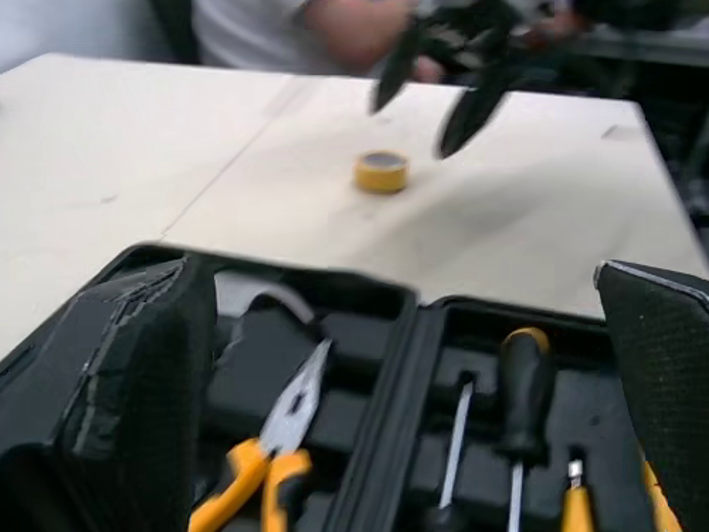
If I tell a helper to swap the tape roll at x=380, y=172 with the pliers at x=270, y=458, in which direction would they carry the pliers at x=270, y=458 across the image, left or right?
Options: left | right
right
Is `depth(the tape roll at x=380, y=172) - depth(the pliers at x=270, y=458)` negative or positive?
Options: positive | negative
positive
If the pliers at x=270, y=458 slid steadily leftward across the picture while the tape roll at x=380, y=172 stayed put, would their side-to-side gap shrink at first?
Options: yes | no
no
